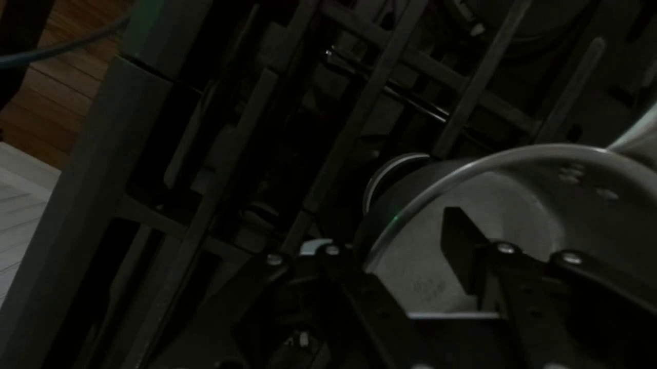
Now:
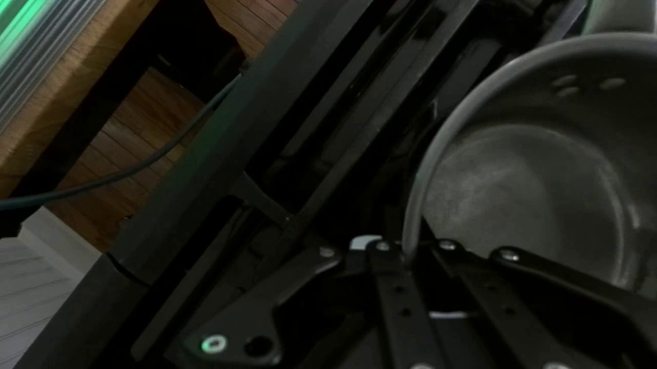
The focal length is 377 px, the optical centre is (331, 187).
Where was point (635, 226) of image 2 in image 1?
out of view
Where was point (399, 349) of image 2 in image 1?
on the gripper
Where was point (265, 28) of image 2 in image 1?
out of view
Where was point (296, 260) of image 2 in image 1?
on the gripper
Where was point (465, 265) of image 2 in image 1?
on the gripper
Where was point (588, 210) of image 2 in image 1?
out of view
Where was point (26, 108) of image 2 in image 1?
out of view
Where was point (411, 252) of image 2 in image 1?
on the gripper
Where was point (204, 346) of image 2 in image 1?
on the gripper
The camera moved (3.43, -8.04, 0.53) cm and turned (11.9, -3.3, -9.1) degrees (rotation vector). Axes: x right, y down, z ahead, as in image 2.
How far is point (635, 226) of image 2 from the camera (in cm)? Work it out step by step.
Match in image 1: out of view, so can't triangulate
Depth ≈ 18.2 cm
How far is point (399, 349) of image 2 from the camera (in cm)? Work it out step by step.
Match in image 1: it moves with the camera, so can't triangulate
Depth ≈ 7.4 cm
